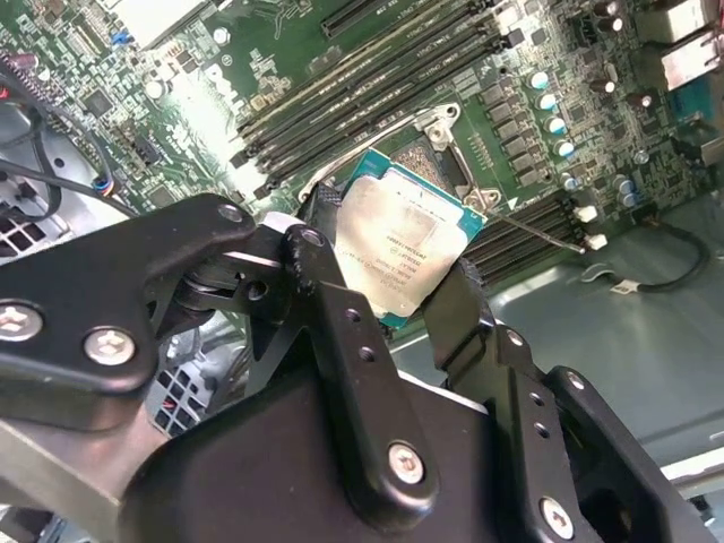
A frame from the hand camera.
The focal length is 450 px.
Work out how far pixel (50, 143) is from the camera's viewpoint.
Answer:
26.0cm
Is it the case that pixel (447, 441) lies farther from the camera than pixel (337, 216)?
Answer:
no
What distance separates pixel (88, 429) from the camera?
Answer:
6.0cm
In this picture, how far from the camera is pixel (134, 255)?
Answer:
8.0cm
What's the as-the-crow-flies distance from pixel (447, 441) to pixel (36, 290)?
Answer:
7.1cm
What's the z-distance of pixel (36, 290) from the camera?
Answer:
6.4cm
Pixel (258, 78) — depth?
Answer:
23.4cm
